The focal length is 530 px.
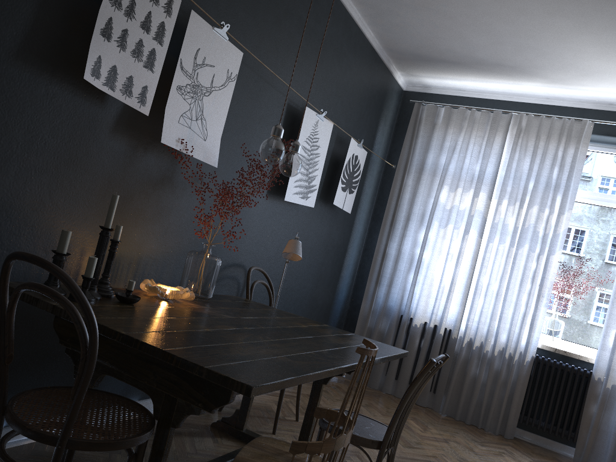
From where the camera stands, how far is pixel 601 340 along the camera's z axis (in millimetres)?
4293

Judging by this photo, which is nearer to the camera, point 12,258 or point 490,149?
point 12,258

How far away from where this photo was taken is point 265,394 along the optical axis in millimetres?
3927

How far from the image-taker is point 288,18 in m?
3.39

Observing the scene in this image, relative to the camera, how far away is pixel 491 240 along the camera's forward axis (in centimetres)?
471

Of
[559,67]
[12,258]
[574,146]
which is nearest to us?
[12,258]

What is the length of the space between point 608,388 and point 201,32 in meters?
3.94

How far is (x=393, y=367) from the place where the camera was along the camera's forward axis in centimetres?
497

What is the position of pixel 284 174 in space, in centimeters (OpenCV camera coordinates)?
(-11, -31, 254)

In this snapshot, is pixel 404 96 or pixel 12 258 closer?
pixel 12 258

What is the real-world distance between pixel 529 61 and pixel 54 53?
3.56 m

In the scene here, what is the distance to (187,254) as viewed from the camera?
302 cm

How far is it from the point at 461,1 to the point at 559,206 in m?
1.95

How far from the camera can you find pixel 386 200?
5.40 m

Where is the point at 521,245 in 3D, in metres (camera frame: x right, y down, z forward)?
(1.84, 0.05, 4.60)

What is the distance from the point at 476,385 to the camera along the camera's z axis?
4.61 metres

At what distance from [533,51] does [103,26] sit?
10.6ft

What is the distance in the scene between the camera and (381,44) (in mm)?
4624

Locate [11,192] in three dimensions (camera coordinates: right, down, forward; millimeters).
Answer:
(-1125, -177, 2026)

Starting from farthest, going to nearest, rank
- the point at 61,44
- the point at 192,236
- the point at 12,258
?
1. the point at 192,236
2. the point at 61,44
3. the point at 12,258

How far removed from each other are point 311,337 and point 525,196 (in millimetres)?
2997

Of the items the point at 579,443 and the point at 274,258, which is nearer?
the point at 274,258

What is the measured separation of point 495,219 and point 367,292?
1.37 meters
